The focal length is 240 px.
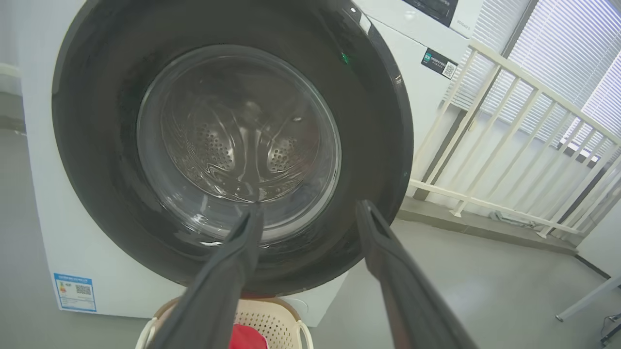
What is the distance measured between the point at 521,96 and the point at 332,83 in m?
1.647

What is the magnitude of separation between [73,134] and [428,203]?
6.114ft

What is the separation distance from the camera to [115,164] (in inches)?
12.79

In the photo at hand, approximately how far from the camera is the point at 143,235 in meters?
0.362

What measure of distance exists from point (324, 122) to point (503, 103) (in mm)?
1509

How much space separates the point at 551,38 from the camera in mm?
1321

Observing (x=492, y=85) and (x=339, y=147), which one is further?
(x=492, y=85)

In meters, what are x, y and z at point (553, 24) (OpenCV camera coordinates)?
(1.426, -0.836, 1.288)

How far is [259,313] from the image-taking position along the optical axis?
49.7 centimetres

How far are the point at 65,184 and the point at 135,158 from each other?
0.116 meters

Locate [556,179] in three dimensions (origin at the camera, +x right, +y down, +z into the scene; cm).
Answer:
(184.1, 8.8, 169.0)

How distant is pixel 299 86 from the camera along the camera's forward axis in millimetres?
349

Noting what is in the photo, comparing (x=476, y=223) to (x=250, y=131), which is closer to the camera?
(x=250, y=131)

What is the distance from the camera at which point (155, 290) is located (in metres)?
0.455

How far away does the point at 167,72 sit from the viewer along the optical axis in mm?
313

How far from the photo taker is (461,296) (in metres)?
0.972

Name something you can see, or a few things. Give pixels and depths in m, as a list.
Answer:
- door (97,145): 0.304 m
